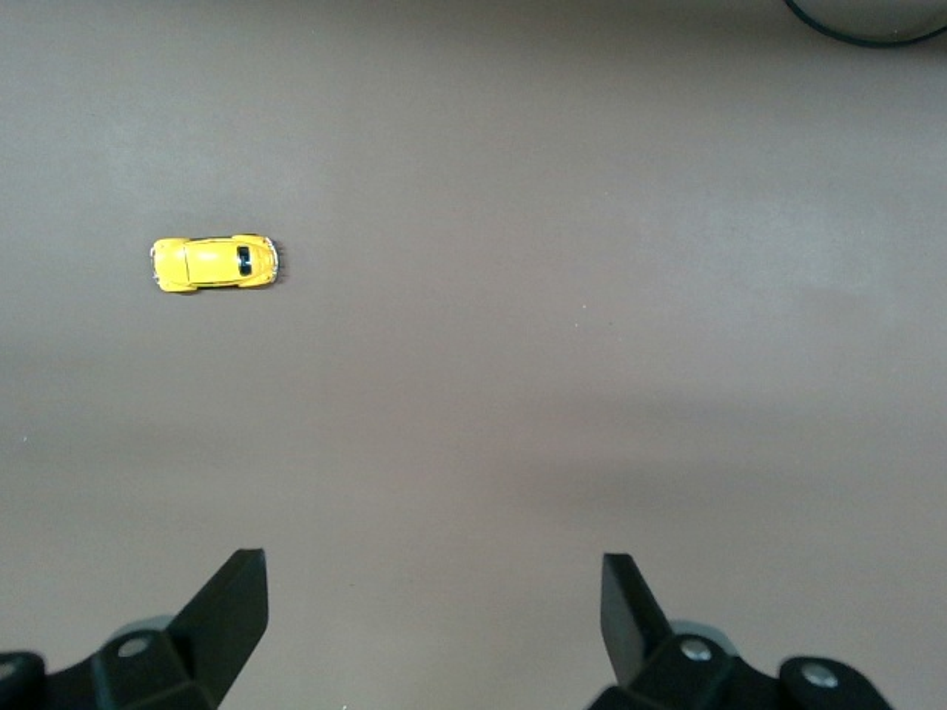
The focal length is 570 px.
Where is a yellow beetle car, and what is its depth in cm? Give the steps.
Pixel: (241, 259)
Edge pixels: (153, 266), (279, 259)
Span in pixels = sqrt((279 - 153)^2 + (266 - 259)^2) = 126 px
Real span: about 10.8 cm
Depth = focal length * real span / span in pixels = 570 * 10.8 / 126 = 48.9 cm
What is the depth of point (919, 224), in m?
0.559
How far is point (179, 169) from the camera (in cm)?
51.4
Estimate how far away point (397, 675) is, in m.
0.599
